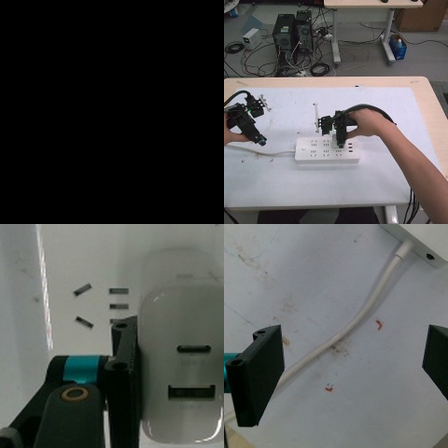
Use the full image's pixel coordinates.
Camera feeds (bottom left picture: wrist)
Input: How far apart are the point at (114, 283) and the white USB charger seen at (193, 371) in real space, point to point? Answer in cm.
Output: 5.5 centimeters.
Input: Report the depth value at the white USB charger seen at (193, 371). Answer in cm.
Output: 8.8 centimeters.
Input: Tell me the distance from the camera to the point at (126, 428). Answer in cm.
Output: 8.4 centimeters.
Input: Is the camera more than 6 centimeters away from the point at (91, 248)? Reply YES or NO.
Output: YES.
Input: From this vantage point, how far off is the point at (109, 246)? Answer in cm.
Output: 12.3 centimeters.
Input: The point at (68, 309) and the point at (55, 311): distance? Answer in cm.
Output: 0.5 centimeters.
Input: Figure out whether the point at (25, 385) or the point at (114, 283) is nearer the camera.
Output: The point at (114, 283).
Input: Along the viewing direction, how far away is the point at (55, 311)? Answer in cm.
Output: 13.4 centimeters.
